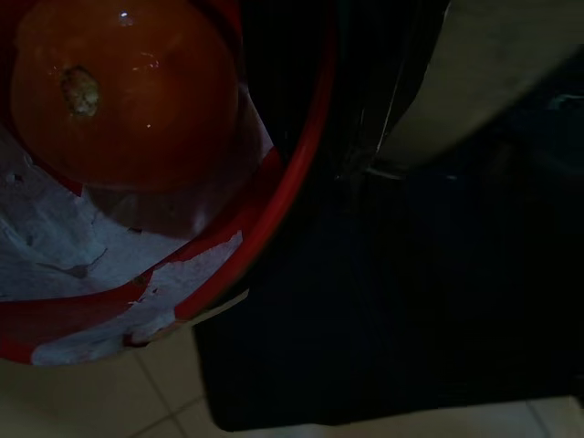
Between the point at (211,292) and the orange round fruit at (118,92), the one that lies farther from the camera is the orange round fruit at (118,92).
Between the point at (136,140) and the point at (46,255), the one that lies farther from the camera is the point at (46,255).
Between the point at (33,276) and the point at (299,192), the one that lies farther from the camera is the point at (33,276).
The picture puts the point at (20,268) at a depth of 0.108 m.
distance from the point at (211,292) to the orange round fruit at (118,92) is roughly 0.058 m
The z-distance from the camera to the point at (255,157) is 0.118 m.
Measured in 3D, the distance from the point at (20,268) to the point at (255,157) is 0.080 m.
